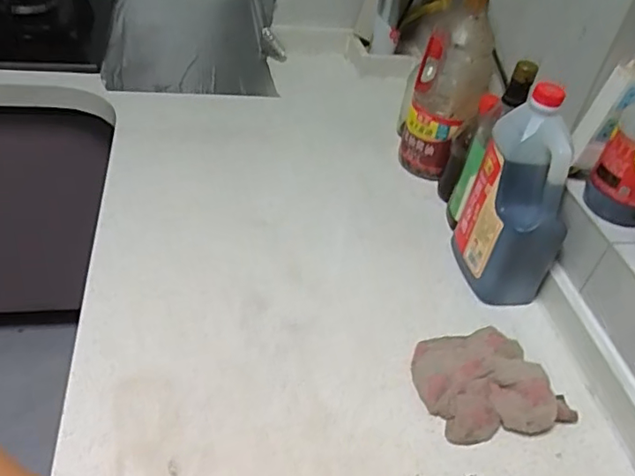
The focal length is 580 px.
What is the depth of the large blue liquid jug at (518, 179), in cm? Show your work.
Edges: (564, 89), (484, 302)
Physical size ~ 28.6 cm
Apparent size = sqrt((564 - 484)**2 + (302 - 89)**2) = 228 px
Distance from the camera = focal length * physical size / apparent size = 580 * 28.6 / 228 = 72.8 cm
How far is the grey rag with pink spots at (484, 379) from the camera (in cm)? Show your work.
Edges: (415, 348), (576, 420)
Physical size ~ 19.8 cm
Apparent size = sqrt((576 - 415)**2 + (420 - 348)**2) = 176 px
Distance from the camera = focal length * physical size / apparent size = 580 * 19.8 / 176 = 65.2 cm
